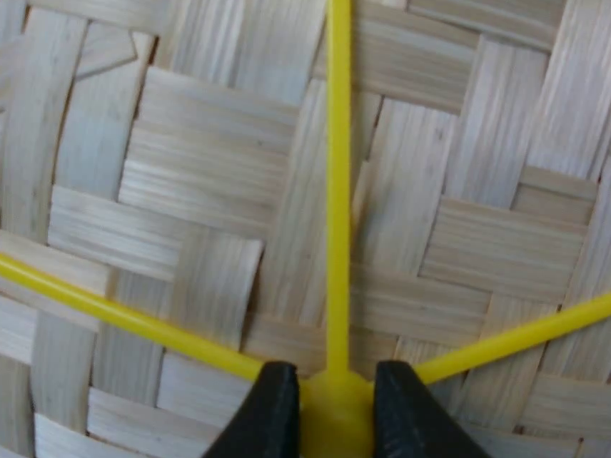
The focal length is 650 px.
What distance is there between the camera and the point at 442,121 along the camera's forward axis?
0.113 meters

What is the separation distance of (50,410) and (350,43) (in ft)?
0.305

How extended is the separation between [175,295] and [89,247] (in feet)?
0.061

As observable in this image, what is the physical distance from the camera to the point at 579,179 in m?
0.112

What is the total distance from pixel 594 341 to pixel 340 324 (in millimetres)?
47

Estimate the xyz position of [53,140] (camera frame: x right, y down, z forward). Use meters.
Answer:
(-0.046, -0.016, 0.120)

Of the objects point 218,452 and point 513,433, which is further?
point 513,433

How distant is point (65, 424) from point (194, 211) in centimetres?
5.3

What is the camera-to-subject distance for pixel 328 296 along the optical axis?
0.379 ft

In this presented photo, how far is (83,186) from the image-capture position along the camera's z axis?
0.121 meters

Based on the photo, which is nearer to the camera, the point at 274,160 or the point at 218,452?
the point at 218,452

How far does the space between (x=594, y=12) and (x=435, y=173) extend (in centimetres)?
3.6

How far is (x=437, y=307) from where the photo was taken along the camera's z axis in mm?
118

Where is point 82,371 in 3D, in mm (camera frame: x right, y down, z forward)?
(-44, 28, 129)

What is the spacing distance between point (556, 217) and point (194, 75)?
6.9cm

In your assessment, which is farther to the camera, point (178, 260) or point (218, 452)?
point (178, 260)

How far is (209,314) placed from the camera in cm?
12.1

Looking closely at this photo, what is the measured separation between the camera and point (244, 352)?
0.122 m

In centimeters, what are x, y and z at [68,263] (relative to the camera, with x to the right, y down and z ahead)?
(-4.5, 0.7, 12.5)

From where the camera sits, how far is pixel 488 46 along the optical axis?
0.111 metres

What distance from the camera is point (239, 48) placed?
0.374 feet
